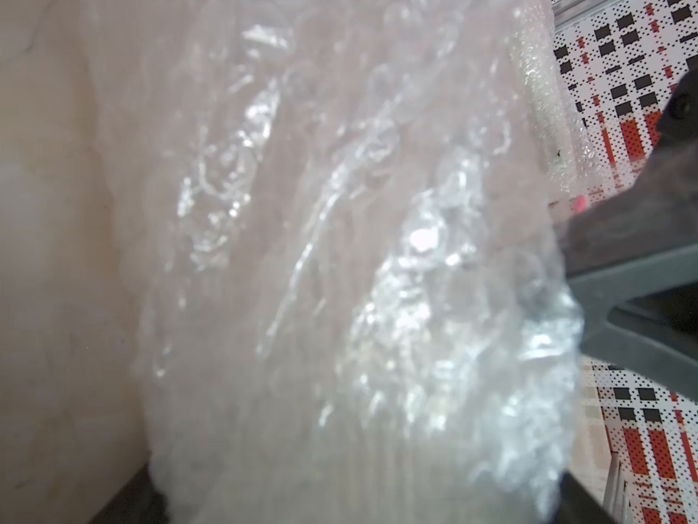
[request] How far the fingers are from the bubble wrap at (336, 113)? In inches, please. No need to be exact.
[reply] I estimate 3 in.
